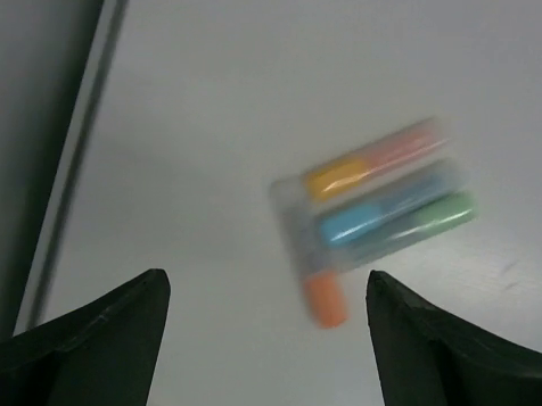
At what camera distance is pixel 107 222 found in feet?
1.162

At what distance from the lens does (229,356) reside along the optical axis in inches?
13.98

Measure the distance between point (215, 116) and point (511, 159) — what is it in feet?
0.788

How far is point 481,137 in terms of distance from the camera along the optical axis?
35.5cm

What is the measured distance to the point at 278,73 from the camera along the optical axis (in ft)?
1.161

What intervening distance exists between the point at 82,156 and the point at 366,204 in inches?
8.90

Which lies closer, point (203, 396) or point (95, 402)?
point (95, 402)

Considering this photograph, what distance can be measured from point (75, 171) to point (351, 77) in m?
0.229

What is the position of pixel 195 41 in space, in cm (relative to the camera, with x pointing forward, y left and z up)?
(35.4, 5.9, 12.5)

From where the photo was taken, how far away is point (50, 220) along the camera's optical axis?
1.174 feet

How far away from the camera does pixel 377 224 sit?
343mm

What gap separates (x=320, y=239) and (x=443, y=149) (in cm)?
12.3

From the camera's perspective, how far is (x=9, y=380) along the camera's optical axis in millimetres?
64

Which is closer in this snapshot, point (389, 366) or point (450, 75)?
point (389, 366)

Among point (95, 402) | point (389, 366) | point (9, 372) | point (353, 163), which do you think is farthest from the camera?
point (353, 163)

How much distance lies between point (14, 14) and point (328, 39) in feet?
0.815

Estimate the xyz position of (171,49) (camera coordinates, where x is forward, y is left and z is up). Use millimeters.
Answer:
(354, 77, 119)

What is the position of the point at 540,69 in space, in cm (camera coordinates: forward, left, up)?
(35.5, -21.6, 10.7)

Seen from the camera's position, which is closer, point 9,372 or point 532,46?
point 9,372

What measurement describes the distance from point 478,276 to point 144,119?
0.974ft

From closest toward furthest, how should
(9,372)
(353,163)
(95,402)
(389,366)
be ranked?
1. (9,372)
2. (95,402)
3. (389,366)
4. (353,163)

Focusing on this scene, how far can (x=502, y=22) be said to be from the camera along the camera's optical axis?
35.5 cm

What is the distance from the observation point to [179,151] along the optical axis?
0.354 m
